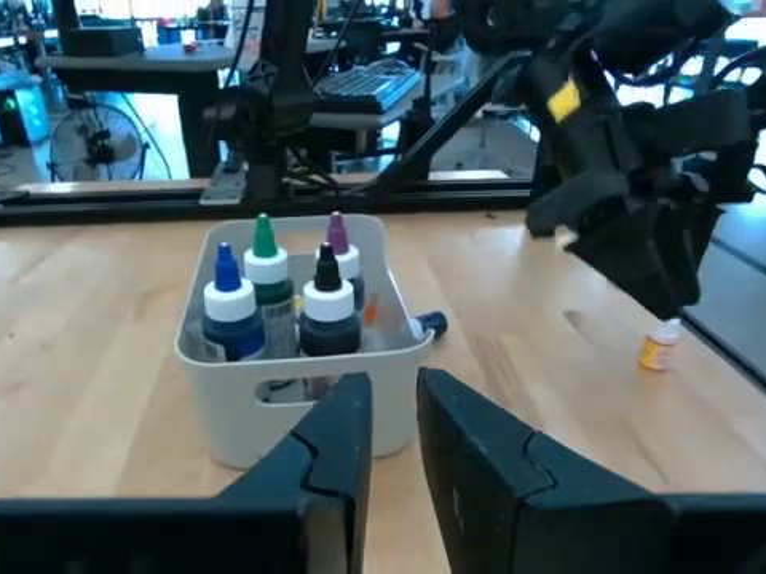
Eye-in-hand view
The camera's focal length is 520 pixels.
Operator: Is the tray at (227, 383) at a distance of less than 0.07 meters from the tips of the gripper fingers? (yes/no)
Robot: no
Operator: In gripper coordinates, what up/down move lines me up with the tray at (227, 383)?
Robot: 0.075 meters down
